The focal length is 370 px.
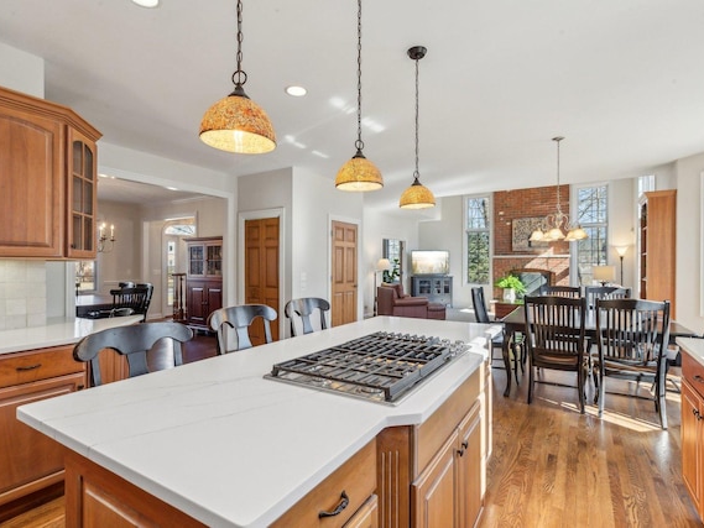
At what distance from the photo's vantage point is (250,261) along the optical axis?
5497 millimetres

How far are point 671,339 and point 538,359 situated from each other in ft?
3.30

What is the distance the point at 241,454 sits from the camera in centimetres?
81

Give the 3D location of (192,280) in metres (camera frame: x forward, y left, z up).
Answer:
(6.85, 2.87, -0.29)

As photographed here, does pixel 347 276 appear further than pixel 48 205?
Yes

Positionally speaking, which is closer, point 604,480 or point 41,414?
point 41,414

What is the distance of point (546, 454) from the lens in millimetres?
2540

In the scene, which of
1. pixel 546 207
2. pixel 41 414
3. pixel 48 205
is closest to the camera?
pixel 41 414

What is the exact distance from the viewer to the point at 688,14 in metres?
2.05

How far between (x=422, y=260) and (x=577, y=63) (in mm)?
8574

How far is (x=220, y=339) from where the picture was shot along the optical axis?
180 centimetres

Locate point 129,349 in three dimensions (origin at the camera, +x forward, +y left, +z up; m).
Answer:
(1.45, 0.85, -0.33)

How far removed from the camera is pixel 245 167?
5074 mm

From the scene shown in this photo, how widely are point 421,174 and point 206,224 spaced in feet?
13.8

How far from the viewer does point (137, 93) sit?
3.00 meters

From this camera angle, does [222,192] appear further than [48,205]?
Yes

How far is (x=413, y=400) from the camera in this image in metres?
1.11

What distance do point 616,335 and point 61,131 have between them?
429cm

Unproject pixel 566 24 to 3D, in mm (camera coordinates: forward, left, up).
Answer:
(2137, -1240, 1388)

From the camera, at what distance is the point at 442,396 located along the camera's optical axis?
1176 mm

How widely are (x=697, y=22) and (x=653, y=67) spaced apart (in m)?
0.51

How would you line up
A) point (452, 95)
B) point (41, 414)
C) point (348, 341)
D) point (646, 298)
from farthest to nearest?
point (646, 298) > point (452, 95) > point (348, 341) > point (41, 414)

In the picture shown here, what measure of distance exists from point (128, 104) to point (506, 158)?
434 cm
